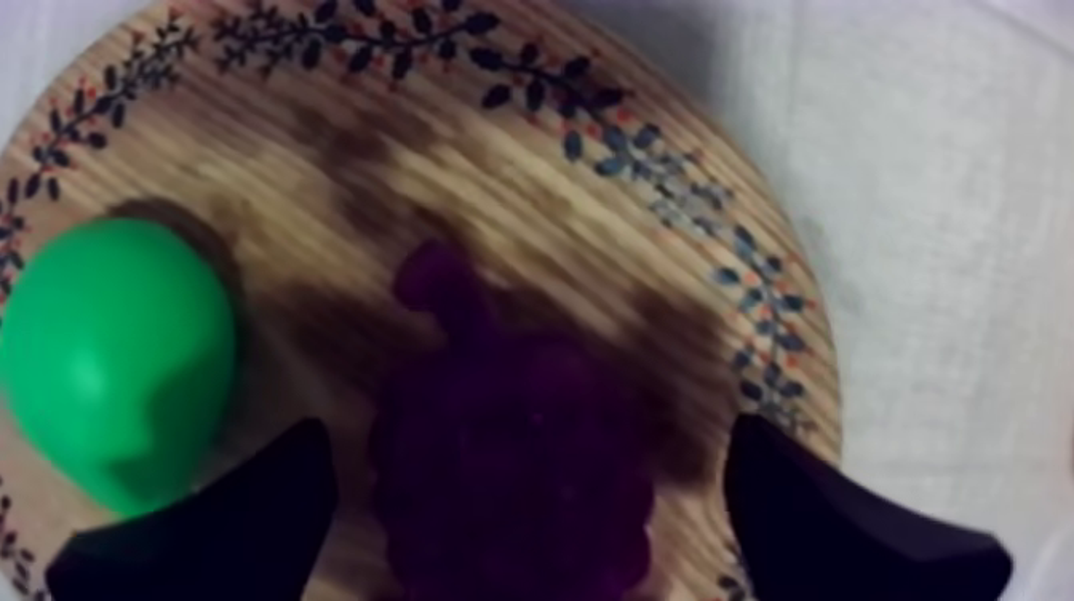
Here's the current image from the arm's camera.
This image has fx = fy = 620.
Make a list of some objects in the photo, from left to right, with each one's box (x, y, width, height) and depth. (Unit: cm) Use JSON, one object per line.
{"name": "round wooden plate", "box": [0, 0, 839, 601], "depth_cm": 14.5}
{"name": "green toy lime", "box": [0, 219, 237, 297], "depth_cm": 10.6}
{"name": "purple toy grapes", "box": [371, 243, 283, 358], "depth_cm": 11.5}

